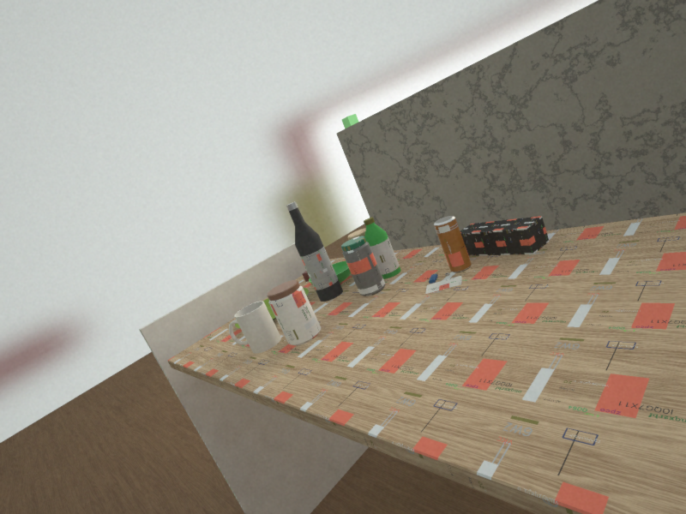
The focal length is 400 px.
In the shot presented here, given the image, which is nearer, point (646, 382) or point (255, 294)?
point (646, 382)

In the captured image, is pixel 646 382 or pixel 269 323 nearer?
pixel 646 382

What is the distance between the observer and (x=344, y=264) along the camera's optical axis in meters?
1.391

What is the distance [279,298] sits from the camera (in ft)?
3.065

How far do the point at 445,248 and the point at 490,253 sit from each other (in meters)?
0.125

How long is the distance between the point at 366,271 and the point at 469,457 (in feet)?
2.089

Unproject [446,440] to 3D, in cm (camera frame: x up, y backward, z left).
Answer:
(-22.7, -49.9, -12.7)

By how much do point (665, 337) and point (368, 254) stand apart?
657 millimetres

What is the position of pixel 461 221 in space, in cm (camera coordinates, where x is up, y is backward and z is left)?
(13.9, -157.7, -46.3)

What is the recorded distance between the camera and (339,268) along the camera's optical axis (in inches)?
55.14

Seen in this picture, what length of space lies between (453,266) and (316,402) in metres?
0.486

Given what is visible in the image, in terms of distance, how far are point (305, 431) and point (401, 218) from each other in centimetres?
98.2

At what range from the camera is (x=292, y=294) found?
94.0 centimetres

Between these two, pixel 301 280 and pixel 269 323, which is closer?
pixel 269 323

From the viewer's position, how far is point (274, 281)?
1627mm

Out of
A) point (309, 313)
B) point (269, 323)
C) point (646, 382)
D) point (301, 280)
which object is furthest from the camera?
point (301, 280)

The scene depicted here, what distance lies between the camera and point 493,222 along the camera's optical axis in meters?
1.039

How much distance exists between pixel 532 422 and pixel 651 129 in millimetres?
982

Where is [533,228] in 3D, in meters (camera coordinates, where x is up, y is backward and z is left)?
(0.065, -0.919, -0.433)

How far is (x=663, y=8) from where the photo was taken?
94.5 centimetres

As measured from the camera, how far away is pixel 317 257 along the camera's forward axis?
1.162 m

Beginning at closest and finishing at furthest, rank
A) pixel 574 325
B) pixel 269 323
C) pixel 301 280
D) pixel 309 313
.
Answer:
pixel 574 325 < pixel 309 313 < pixel 269 323 < pixel 301 280

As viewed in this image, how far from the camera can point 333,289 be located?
1.188 meters
